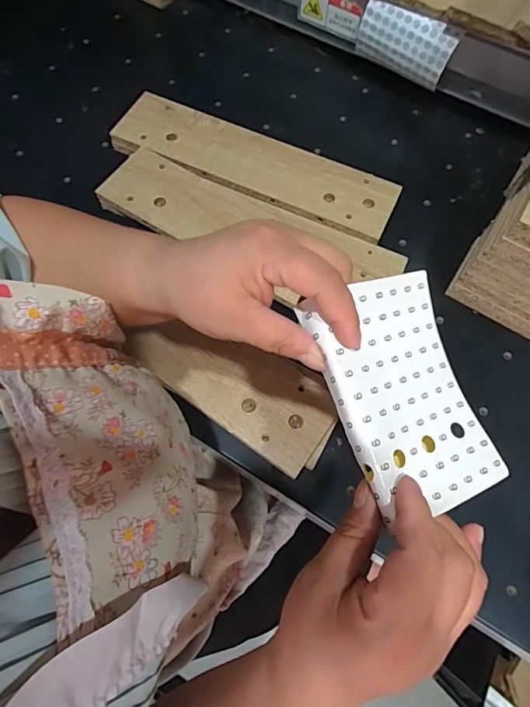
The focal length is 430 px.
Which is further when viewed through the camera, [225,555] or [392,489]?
[225,555]

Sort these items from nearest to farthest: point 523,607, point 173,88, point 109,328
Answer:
point 109,328, point 523,607, point 173,88

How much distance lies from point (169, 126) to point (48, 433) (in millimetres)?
494

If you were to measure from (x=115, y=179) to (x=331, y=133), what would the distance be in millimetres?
313

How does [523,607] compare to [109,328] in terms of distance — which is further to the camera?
[523,607]

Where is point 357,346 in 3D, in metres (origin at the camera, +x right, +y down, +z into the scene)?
(0.051, -0.004, 0.239)

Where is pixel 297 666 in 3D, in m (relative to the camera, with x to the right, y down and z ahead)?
(0.015, 0.150, 0.208)

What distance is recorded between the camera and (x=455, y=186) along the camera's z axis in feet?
1.907

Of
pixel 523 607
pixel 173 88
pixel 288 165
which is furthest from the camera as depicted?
pixel 173 88

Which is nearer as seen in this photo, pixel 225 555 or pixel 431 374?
pixel 431 374

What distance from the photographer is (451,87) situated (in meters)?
0.599

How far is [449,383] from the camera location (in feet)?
0.888

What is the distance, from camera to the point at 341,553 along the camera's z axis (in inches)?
8.70

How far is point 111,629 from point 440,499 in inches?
7.02

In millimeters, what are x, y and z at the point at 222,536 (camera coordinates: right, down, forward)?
(-41, 177, 418)

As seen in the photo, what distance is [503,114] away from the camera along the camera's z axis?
599 millimetres

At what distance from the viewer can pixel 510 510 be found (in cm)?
42.3

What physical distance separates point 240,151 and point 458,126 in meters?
0.326

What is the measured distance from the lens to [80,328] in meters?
0.273

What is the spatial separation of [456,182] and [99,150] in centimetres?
48.7

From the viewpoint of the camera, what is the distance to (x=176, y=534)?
0.913ft

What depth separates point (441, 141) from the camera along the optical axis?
0.617 m

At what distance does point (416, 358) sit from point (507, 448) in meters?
0.258
